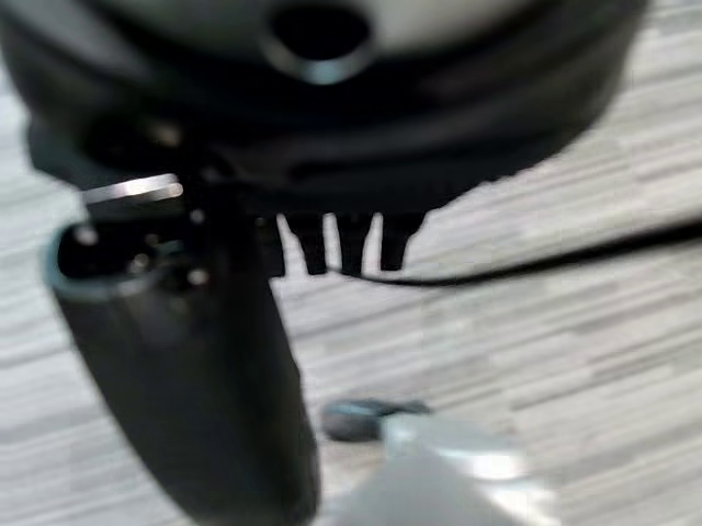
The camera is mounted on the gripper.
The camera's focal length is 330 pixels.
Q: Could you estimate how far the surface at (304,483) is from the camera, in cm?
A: About 8.9 cm
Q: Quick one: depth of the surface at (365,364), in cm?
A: About 60.4 cm
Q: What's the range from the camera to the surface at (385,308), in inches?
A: About 24.4 in
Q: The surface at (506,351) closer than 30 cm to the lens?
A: No
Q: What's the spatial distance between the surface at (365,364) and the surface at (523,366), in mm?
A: About 288 mm
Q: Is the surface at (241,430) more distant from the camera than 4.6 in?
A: No
